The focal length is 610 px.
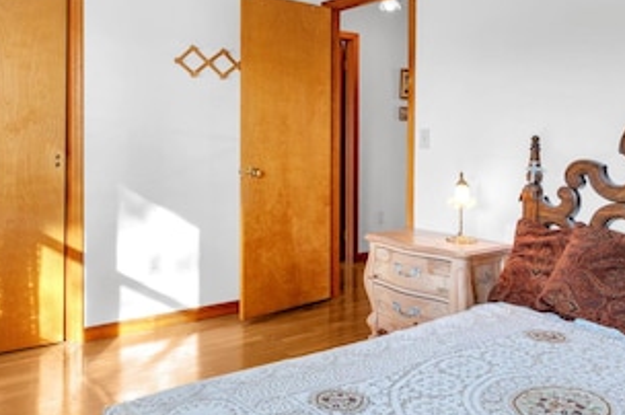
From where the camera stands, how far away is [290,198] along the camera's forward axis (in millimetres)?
4148

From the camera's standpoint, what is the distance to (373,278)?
336 centimetres

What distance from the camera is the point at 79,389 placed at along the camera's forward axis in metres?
2.97

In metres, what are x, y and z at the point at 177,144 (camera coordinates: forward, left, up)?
(3.84, 0.86, 0.41)

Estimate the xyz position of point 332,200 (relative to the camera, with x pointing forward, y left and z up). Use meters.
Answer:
(4.43, -0.14, 0.07)

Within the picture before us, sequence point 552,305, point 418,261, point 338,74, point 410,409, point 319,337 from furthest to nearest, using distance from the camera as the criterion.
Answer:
point 338,74 > point 319,337 > point 418,261 > point 552,305 > point 410,409

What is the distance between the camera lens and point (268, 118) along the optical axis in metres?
3.99

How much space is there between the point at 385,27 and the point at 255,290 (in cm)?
298

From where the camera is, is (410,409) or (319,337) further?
(319,337)

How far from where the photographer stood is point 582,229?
2.59m

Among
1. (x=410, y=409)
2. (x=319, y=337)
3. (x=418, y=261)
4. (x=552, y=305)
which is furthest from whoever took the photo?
(x=319, y=337)

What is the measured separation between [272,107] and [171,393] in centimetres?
256

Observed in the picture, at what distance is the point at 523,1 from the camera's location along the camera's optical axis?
9.97 feet

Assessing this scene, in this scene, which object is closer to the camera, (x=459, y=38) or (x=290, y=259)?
(x=459, y=38)

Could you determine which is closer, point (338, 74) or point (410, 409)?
point (410, 409)

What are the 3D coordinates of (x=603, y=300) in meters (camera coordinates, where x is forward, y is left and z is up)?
(2.33, -1.08, -0.34)

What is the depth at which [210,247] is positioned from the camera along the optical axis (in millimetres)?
4078

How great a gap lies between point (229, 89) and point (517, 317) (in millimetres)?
2425

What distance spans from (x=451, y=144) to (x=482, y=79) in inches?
16.4

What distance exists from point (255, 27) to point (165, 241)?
148cm

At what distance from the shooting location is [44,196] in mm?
3457

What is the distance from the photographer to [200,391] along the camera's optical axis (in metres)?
1.75

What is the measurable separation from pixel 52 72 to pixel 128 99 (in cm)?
45
